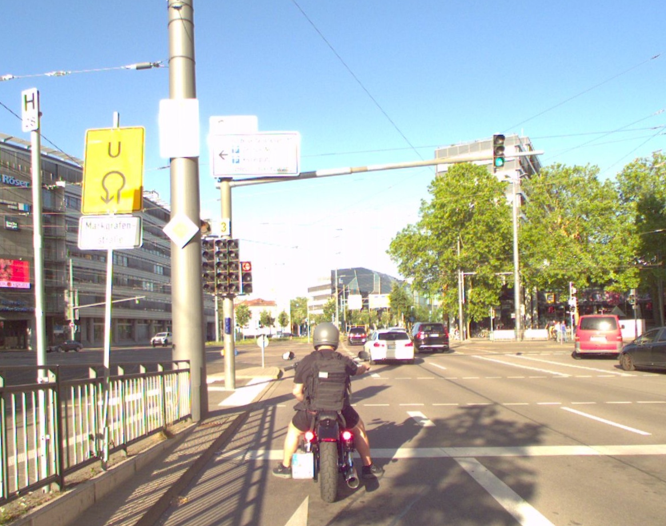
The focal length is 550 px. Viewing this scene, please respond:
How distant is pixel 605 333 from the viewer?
2353 centimetres

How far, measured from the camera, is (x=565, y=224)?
230 feet

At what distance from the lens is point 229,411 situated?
9404 millimetres

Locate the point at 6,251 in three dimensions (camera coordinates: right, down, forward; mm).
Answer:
(-38916, -1258, 65228)

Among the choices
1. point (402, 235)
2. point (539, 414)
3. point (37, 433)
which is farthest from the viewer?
point (402, 235)

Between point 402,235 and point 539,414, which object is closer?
point 539,414

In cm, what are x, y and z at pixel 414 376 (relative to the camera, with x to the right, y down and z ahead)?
(256, 356, 1730)

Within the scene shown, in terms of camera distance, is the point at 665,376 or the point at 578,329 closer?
the point at 665,376

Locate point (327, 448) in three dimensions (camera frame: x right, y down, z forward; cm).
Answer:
(-5, 159, 465)

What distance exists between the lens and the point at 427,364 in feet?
73.2

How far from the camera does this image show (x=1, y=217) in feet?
213

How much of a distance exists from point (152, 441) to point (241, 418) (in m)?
2.84

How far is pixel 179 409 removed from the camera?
24.6 feet

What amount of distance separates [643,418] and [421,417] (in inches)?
141

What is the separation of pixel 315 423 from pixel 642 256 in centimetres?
5196

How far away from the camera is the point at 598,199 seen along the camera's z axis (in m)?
61.9

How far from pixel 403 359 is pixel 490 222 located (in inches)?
1618

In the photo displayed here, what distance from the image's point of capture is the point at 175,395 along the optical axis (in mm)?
6968

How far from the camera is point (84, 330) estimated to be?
7621 centimetres

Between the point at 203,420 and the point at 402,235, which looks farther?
the point at 402,235

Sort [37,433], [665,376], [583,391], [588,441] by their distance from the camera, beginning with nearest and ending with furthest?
[37,433] → [588,441] → [583,391] → [665,376]

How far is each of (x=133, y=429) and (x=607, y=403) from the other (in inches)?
361

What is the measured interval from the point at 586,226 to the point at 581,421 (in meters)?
58.2
